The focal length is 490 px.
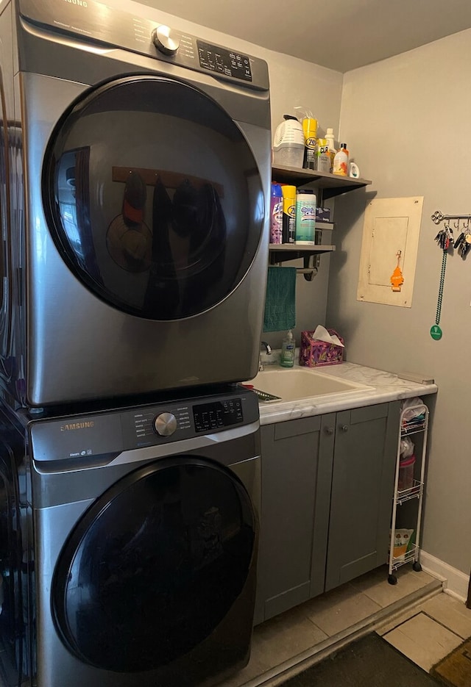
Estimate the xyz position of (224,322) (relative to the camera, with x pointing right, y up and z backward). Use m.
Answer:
(-0.03, 0.06, -1.26)

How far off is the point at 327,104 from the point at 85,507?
2.16 meters

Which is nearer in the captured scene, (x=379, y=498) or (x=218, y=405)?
(x=218, y=405)

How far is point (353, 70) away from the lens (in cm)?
236

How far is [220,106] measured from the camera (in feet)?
3.86

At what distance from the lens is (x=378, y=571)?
2.22 m

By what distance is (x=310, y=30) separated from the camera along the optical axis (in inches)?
77.6

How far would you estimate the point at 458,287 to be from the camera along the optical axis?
6.60 feet

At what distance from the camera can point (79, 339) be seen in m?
1.05

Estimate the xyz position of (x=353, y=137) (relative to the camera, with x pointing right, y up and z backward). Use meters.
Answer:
(0.58, 1.02, -2.40)

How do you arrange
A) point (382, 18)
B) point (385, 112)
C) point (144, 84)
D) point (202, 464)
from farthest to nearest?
point (385, 112)
point (382, 18)
point (202, 464)
point (144, 84)

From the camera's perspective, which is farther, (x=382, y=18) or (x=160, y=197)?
(x=382, y=18)

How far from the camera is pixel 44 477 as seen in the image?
1.04 metres

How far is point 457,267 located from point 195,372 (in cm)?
133

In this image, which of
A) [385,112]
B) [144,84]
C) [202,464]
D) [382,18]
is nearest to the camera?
[144,84]

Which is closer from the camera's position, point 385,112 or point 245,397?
point 245,397

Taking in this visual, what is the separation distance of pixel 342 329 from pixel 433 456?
2.49ft

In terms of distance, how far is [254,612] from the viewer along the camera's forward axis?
64.6 inches

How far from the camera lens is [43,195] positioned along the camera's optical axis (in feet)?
3.15

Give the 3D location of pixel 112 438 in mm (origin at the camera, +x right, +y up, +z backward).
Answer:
(-283, -220, -1123)

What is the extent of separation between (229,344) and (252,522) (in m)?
0.54

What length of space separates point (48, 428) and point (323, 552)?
1295mm

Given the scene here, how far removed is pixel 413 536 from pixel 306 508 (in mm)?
733
